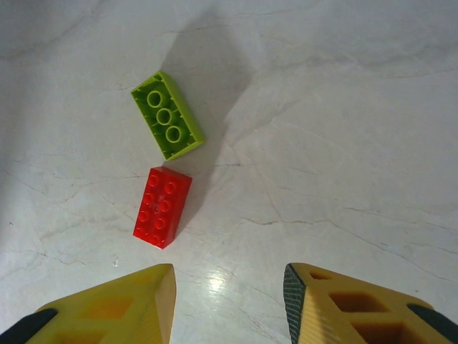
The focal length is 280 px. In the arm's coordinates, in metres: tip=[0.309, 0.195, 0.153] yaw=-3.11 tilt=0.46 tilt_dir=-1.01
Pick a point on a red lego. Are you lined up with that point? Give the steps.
Red lego: pixel (162, 206)
Spot straight below the gripper: (271, 205)
Offset right in the image ≈ -0.085 m
Offset up in the image ≈ 0.000 m
Image right, in the arm's axes = (cos(yaw), sin(yaw)) = (cos(-3.11), sin(-3.11)) = (-1.000, -0.032)
Image up, in the arm's axes = (-sin(yaw), cos(yaw)) = (0.032, -1.000)
Move = offset right · image right + offset up · image up = -0.085 · (-1.000, -0.032) + 0.000 · (0.032, -1.000) = (0.085, 0.003) m
New position = tip + move = (0.309, 0.195) + (0.085, 0.003) = (0.394, 0.198) m
Length of the move = √(0.085² + 0.003²) = 0.085 m
Lined up (within 0.02 m)? 0.085 ≥ 0.02, so no
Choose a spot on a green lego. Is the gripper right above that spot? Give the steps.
Green lego: pixel (168, 115)
Spot straight below the gripper: (271, 205)
Offset right in the image ≈ -0.082 m
Offset up in the image ≈ 0.074 m
Image right, in the arm's axes = (cos(yaw), sin(yaw)) = (cos(-3.11), sin(-3.11)) = (-1.000, -0.032)
Image up, in the arm's axes = (-sin(yaw), cos(yaw)) = (0.032, -1.000)
Move = offset right · image right + offset up · image up = -0.082 · (-1.000, -0.032) + 0.074 · (0.032, -1.000) = (0.084, -0.071) m
New position = tip + move = (0.309, 0.195) + (0.084, -0.071) = (0.393, 0.124) m
Length of the move = √(0.084² + (-0.071)²) = 0.110 m
Lined up (within 0.02 m)? 0.110 ≥ 0.02, so no
